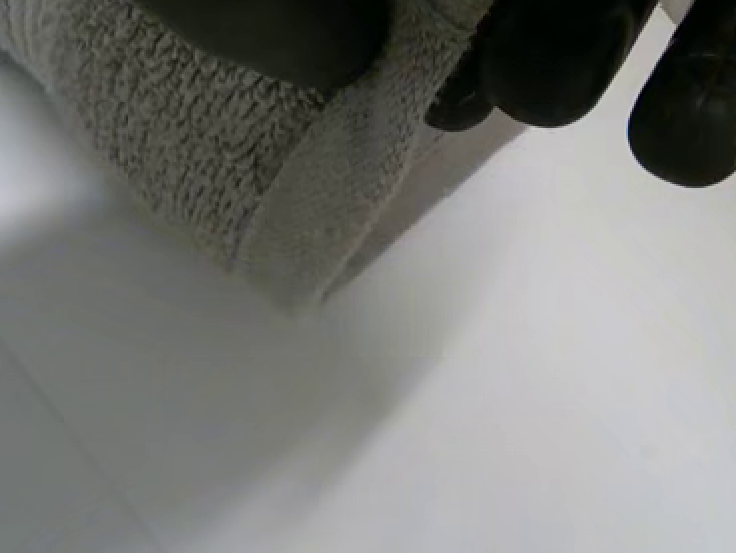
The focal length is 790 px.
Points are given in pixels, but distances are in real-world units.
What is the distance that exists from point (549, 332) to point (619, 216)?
0.333 ft

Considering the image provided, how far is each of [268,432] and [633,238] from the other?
22.4 cm

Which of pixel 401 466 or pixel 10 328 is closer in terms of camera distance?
pixel 10 328

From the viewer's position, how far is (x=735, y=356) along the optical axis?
0.374 meters

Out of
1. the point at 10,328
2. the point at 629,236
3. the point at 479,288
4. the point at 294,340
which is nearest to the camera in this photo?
the point at 10,328

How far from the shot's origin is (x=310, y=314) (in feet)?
0.769

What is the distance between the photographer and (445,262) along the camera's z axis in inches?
10.96

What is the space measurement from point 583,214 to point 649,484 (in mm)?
118

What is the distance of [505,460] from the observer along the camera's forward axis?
25.4 cm

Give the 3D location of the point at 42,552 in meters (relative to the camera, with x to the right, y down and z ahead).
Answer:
(-0.065, 0.055, 0.172)

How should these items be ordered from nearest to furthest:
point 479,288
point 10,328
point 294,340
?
point 10,328
point 294,340
point 479,288

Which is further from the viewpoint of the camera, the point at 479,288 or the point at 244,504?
the point at 479,288

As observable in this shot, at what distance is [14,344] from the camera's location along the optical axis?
184 mm

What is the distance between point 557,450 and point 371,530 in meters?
0.084

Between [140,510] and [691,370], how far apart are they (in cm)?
25.0

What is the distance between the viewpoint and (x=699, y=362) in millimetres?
351

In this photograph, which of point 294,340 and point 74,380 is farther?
point 294,340

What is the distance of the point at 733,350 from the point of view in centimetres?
37.6

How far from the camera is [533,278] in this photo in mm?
305

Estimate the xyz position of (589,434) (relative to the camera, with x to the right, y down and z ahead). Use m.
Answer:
(0.080, 0.056, 0.284)

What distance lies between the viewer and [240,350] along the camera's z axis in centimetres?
21.6

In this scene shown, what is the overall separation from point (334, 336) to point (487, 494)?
0.221 feet

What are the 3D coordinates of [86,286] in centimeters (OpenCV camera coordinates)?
(-6.8, 0.2, 19.8)
